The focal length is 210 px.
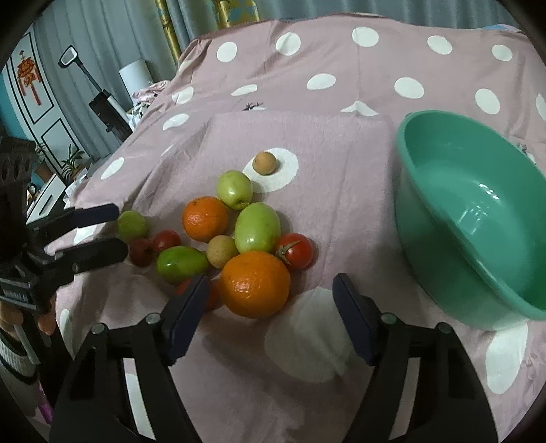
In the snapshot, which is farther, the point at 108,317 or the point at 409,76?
the point at 409,76

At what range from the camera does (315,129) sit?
0.245 metres

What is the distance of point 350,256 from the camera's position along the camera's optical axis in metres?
0.131

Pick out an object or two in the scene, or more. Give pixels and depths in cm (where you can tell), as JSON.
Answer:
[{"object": "green stem", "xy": [288, 253], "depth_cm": 14.1}, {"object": "small tan rough-skinned ball", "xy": [223, 251], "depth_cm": 15.6}, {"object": "long pale-green oval fruit", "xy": [258, 227], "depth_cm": 15.2}, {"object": "empty teal plastic basin", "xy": [478, 218]}, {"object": "small brownish-orange fruit", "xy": [264, 163], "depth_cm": 22.1}, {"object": "round light-green fruit", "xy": [235, 189], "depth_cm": 18.9}]

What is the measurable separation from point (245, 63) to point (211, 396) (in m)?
0.664

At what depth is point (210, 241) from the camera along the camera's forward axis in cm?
16.4

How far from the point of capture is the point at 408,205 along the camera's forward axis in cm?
10.4

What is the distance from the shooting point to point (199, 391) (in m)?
0.097

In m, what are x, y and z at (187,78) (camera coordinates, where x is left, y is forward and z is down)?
(0.271, 0.498, -0.450)

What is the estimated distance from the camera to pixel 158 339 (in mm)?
61

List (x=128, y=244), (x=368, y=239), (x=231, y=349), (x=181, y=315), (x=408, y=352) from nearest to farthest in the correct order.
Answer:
(x=408, y=352), (x=181, y=315), (x=231, y=349), (x=368, y=239), (x=128, y=244)

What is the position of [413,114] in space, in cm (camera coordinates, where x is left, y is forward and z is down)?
(-12.1, 13.4, -9.4)

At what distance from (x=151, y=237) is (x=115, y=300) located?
0.309 feet

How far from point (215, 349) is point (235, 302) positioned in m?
0.032

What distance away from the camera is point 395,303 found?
4.49 inches

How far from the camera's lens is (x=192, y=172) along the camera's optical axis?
10.51 inches

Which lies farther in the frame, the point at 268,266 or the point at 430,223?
the point at 268,266

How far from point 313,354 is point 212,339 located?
0.060m
